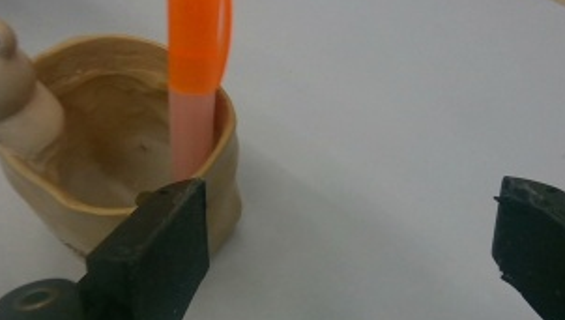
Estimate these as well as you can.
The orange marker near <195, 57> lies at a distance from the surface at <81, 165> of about 107 mm.
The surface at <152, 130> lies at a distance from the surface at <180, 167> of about 70 mm.
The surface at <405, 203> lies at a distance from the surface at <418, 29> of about 151 mm.
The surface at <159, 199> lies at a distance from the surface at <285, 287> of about 110 mm.
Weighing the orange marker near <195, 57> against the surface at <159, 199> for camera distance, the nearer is the surface at <159, 199>.
